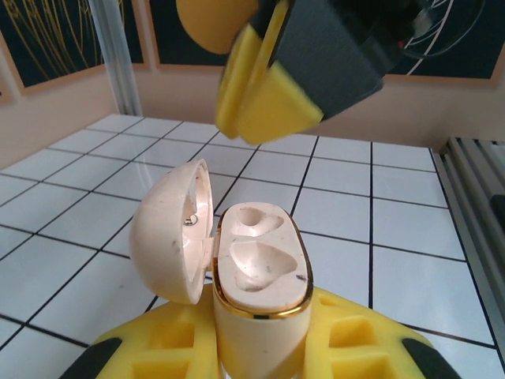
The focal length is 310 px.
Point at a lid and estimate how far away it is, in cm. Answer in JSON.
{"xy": [170, 241], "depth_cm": 5.7}
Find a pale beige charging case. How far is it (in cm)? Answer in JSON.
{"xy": [256, 260], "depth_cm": 7.7}
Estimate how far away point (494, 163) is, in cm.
51.2
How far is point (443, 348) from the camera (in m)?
0.26
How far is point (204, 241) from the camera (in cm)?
8.0
